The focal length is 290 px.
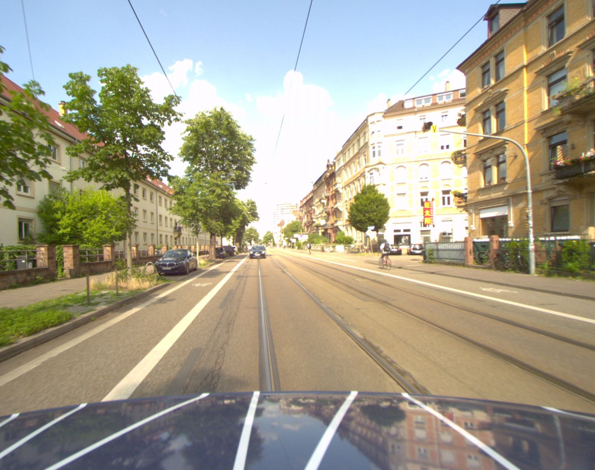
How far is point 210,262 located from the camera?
84.0ft

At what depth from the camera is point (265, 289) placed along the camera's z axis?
1091 cm

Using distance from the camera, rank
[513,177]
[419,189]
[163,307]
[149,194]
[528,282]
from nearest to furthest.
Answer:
1. [163,307]
2. [528,282]
3. [513,177]
4. [149,194]
5. [419,189]

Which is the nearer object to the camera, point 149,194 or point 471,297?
point 471,297

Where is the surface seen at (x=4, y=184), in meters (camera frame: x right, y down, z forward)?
(-5.13, -0.89, 4.40)

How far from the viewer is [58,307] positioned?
6.94 m

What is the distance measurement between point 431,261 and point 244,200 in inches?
2095

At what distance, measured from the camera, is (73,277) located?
40.2ft

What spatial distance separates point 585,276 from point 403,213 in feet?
106

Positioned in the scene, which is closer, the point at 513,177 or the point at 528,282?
the point at 528,282

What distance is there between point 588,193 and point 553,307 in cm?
1300

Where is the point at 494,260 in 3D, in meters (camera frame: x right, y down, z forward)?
(8.99, 1.25, 14.92)

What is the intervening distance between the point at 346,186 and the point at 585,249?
46.9m

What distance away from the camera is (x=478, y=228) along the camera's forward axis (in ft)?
80.6

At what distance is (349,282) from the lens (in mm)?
12948

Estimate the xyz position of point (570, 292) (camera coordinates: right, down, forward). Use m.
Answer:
(8.35, 1.82, 10.25)

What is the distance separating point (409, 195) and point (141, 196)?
118ft

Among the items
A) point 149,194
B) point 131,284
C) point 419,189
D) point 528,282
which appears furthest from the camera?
point 419,189

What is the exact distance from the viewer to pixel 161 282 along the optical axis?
1198 cm

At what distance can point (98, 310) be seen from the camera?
6.88m

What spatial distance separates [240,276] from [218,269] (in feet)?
19.3

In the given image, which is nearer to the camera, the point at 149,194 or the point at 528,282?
the point at 528,282

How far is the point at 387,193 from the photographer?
43.6 meters
